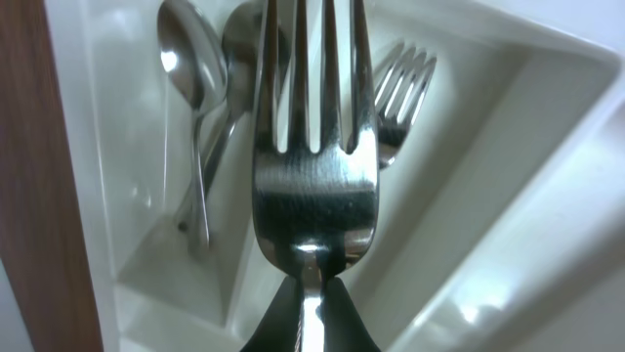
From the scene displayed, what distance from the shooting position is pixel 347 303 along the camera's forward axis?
7.3 cm

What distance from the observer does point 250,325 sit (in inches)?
9.55

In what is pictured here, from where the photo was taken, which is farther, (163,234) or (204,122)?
(163,234)

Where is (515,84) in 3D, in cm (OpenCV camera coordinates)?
(9.4, -4.1, 14.3)

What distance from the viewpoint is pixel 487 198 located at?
143 mm

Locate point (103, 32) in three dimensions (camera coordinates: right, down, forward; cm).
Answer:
(-9.9, -6.8, 15.1)

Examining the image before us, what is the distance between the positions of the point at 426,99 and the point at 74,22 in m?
0.168

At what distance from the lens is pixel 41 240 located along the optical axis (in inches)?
13.58

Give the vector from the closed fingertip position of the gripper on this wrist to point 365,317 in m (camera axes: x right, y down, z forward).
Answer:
(0.042, 0.072, 0.143)

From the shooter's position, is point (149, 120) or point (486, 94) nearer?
point (486, 94)

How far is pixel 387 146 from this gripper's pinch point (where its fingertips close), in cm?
10.1

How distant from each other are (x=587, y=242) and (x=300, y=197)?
0.185 m

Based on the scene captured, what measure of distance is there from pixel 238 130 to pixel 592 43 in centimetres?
16.6

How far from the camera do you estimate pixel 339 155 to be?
7.5 cm

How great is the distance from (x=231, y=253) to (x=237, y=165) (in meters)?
0.080

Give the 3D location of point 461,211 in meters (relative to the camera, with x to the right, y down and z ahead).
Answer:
(0.077, 0.019, 0.161)

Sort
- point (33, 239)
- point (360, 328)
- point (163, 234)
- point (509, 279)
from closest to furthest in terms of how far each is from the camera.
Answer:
point (360, 328), point (509, 279), point (163, 234), point (33, 239)

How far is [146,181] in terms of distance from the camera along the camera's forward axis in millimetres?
228

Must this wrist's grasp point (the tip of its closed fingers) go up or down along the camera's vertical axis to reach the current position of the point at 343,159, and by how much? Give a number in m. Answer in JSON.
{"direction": "up", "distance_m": 0.038}

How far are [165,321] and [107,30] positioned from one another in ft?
0.719

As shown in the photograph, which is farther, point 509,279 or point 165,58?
point 509,279

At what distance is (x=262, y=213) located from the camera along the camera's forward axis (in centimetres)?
7.6

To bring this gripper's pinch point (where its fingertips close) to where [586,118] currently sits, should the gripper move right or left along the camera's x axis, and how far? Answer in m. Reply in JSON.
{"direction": "right", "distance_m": 0.093}

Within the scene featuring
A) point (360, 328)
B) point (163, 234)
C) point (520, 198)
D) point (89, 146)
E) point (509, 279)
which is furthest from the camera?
point (163, 234)

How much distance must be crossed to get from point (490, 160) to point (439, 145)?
0.091ft

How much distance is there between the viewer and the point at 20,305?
45.3cm

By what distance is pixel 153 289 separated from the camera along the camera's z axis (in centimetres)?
24.5
